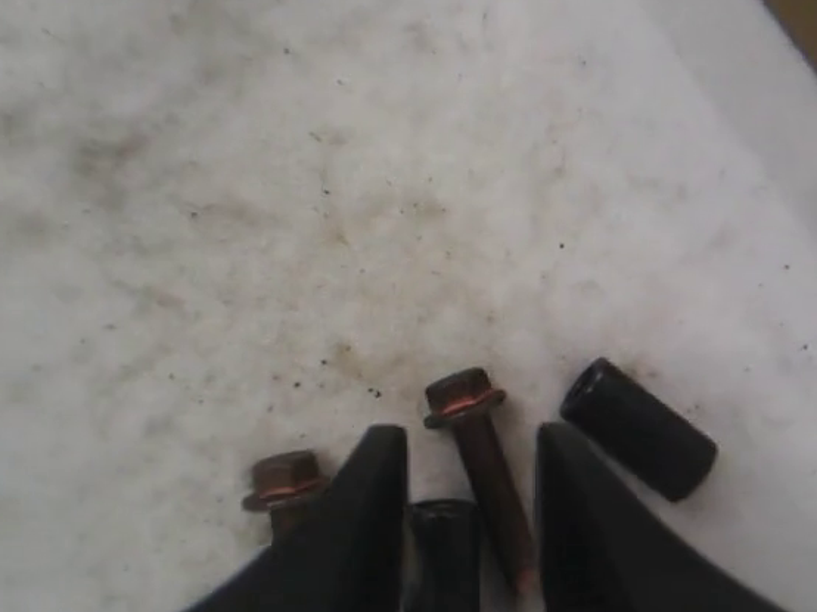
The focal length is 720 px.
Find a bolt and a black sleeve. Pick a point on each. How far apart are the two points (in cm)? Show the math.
Bolt: at (480, 450), depth ≈ 16.8 cm
Black sleeve: at (443, 553), depth ≈ 16.0 cm
Offset in the image plane ≈ 2.2 cm
Depth offset = 16.8 − 16.0 = 0.8 cm
Total distance = √(offset in the image plane² + depth offset²) = √(2.2² + 0.8²) = 2.3 cm
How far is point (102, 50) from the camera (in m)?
0.189
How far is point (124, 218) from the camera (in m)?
0.183
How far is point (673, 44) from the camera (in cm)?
19.7
